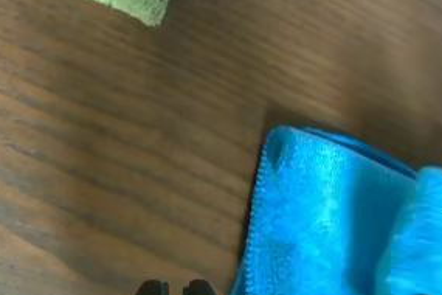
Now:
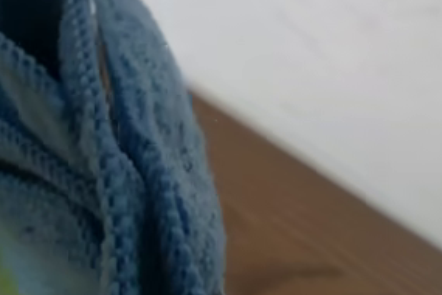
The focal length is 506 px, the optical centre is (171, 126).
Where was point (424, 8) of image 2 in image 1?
out of view
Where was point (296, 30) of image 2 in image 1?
out of view
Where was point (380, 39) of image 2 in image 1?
out of view
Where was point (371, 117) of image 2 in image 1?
out of view
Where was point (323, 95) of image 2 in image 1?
out of view
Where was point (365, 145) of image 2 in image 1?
out of view
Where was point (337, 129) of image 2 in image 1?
out of view
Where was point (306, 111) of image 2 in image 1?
out of view
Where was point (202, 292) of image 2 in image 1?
on the gripper
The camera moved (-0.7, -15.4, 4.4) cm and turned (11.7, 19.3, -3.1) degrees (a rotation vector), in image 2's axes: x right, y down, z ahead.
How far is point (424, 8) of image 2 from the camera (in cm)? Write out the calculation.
Match in image 1: out of view, so can't triangulate
Estimated depth ~ 27.9 cm
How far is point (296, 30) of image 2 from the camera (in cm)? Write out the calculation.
Match in image 1: out of view, so can't triangulate
Estimated depth ~ 30.5 cm
